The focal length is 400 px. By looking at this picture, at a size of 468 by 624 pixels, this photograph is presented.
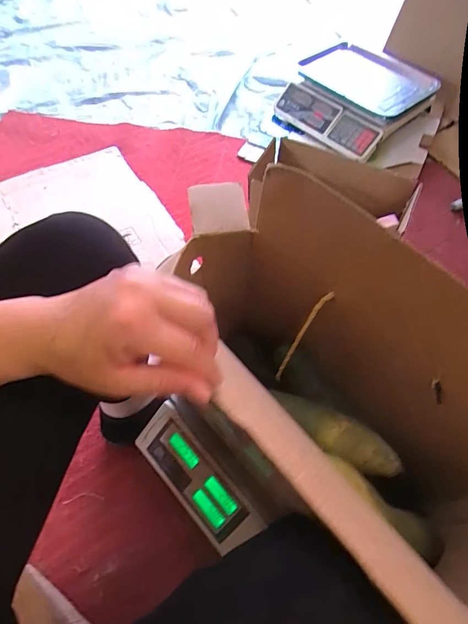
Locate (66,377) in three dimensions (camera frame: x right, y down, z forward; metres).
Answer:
(-0.103, 0.040, 0.246)

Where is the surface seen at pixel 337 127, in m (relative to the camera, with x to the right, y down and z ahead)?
(0.284, -0.503, 1.100)

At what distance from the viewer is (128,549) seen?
1.955ft

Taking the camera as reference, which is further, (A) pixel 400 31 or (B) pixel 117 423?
(A) pixel 400 31

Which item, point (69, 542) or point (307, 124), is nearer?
point (69, 542)

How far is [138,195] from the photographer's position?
1005mm

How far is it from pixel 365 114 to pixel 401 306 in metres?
0.923

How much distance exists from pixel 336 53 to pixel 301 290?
107.6 cm

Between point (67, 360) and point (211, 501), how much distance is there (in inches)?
17.56

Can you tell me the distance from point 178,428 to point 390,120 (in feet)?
3.091

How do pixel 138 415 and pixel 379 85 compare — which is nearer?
pixel 138 415

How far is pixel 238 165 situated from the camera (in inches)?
43.44

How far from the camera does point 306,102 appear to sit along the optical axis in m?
1.161

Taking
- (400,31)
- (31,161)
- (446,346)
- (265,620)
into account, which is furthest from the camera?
(400,31)

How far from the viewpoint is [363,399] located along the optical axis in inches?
19.02

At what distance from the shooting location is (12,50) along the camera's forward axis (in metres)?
1.443

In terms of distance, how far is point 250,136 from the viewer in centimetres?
119.9

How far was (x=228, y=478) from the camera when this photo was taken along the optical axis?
0.574 m

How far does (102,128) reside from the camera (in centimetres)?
115.4

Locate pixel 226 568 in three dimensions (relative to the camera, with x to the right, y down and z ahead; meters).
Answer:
(-0.005, 0.172, 0.270)

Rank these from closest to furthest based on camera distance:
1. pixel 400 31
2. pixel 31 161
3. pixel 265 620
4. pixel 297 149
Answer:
pixel 265 620 → pixel 297 149 → pixel 31 161 → pixel 400 31

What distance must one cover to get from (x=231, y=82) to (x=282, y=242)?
1302mm

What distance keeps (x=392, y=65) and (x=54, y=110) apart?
1006 mm
